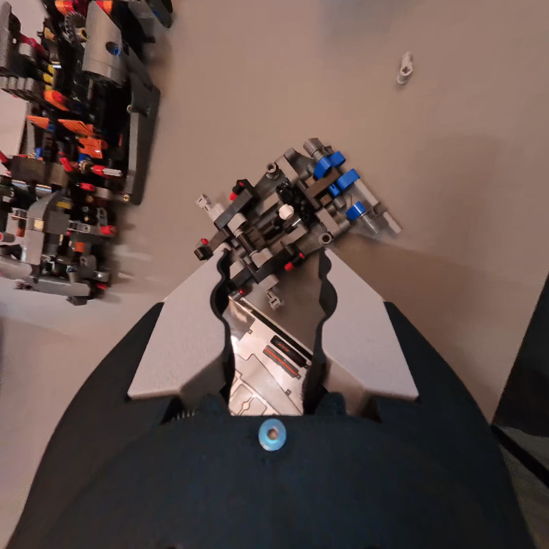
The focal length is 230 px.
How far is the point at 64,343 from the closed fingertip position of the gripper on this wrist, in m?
0.234

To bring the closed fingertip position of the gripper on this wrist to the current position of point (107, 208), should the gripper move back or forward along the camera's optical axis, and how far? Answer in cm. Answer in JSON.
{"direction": "forward", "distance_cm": 6.2}

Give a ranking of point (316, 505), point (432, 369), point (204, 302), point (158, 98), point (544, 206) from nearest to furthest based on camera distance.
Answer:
1. point (316, 505)
2. point (432, 369)
3. point (204, 302)
4. point (544, 206)
5. point (158, 98)

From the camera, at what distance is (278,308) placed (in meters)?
0.184

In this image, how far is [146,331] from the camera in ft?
0.258

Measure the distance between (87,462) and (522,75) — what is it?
0.280 meters

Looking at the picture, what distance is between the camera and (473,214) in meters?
0.156

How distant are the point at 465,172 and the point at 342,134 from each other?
0.088 m

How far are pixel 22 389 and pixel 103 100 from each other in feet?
0.947

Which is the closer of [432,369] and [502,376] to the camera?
[432,369]

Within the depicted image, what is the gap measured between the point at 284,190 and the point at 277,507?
15.9cm

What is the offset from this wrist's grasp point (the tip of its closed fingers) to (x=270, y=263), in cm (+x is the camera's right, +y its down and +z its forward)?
(-0.3, 0.8, 1.1)

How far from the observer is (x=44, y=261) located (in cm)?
20.1

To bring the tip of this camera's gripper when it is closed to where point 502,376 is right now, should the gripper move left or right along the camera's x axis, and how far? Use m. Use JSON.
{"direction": "right", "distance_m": 0.152}

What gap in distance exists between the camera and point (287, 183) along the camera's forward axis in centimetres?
16.6

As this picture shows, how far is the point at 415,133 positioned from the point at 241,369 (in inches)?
8.65

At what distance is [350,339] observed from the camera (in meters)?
0.075

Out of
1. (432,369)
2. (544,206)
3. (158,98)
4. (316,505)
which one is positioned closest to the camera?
(316,505)

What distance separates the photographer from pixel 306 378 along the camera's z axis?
0.586ft

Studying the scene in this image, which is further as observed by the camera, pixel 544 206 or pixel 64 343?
pixel 64 343

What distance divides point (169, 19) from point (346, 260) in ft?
0.825

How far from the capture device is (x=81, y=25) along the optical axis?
19.2 centimetres

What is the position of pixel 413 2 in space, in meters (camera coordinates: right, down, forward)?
(0.097, -0.190, 0.161)

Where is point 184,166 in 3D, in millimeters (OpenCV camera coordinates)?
(-78, -93, 199)

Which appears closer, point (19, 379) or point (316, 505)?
point (316, 505)

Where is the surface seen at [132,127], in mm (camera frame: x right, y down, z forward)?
(-117, -121, 190)

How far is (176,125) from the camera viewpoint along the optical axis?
200 mm
